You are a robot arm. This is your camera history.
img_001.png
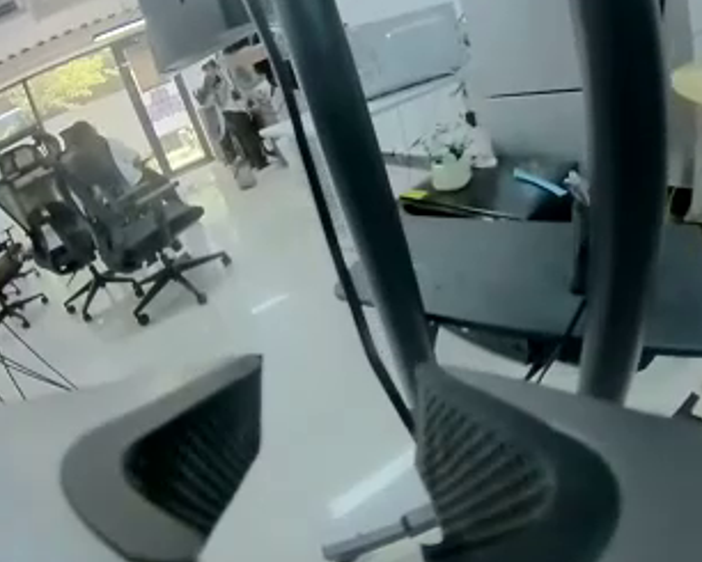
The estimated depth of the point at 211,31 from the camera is 37 centimeters.
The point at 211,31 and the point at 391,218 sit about 37 centimeters from each other.
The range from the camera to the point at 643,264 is 20 centimeters.
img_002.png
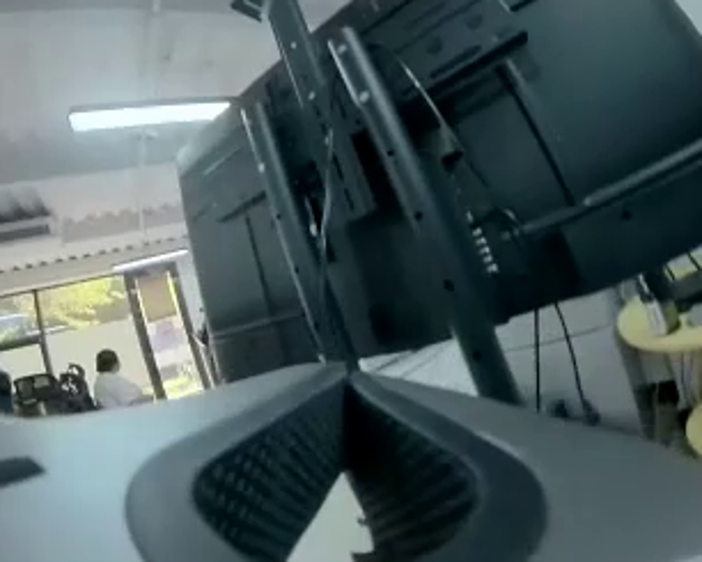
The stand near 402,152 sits 43 centimeters from the camera.
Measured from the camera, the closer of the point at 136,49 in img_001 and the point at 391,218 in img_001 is the point at 391,218 in img_001.
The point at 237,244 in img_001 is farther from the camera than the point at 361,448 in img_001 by 136 centimeters.
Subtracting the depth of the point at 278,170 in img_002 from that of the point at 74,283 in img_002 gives 410 centimeters.
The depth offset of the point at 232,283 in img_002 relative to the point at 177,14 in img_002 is -62 centimeters.
